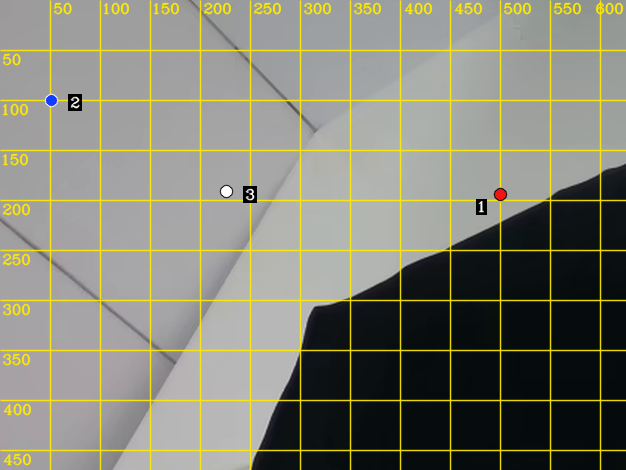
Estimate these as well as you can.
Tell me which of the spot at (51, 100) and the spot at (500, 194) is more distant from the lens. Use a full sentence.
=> Between the spot at (51, 100) and the spot at (500, 194), the more distant from the lens is the spot at (51, 100).
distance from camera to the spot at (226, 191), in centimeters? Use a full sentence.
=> Looking through the camera, the spot at (226, 191) is about 111.8 cm away.
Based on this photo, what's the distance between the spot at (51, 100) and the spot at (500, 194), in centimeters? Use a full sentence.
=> The spot at (51, 100) and the spot at (500, 194) sit about 53.3 cm from each other.
